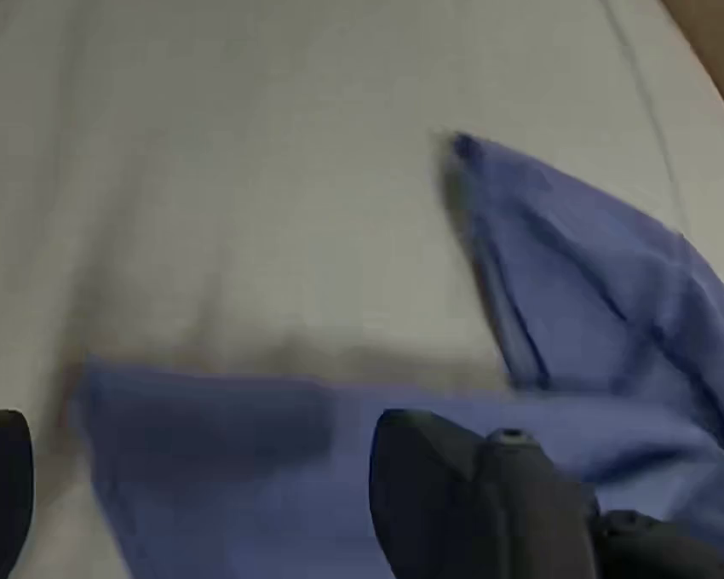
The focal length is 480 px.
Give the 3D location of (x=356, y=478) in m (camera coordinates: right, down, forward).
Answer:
(0.001, 0.063, 0.158)

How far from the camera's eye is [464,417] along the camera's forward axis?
0.178 m

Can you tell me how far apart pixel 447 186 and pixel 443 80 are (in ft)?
0.236

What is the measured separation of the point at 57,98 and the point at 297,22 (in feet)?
0.420

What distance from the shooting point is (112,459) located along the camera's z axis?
0.121 m

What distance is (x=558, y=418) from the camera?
0.648 feet

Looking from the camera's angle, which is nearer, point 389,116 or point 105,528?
point 105,528

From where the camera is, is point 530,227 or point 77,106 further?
point 530,227

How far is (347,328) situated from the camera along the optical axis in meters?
0.170

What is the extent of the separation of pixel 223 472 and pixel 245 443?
11 millimetres

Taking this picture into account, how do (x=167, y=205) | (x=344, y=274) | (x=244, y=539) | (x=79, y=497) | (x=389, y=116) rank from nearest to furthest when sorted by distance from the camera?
1. (x=79, y=497)
2. (x=244, y=539)
3. (x=167, y=205)
4. (x=344, y=274)
5. (x=389, y=116)

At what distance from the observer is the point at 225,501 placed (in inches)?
5.25

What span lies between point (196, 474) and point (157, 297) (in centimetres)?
5.7

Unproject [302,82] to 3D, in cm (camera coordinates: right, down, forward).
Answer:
(-2.3, -9.2, 20.4)

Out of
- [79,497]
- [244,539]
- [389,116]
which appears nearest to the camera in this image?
[79,497]

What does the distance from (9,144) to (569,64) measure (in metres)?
0.368

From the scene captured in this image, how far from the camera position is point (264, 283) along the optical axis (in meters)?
0.162

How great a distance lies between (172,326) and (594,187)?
0.238 m

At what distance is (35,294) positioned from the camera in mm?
125

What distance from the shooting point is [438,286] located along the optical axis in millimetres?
194

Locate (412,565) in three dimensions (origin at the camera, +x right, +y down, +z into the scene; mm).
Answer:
(14, 57, 93)

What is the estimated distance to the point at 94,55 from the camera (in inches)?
6.36

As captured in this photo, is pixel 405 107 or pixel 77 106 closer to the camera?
pixel 77 106
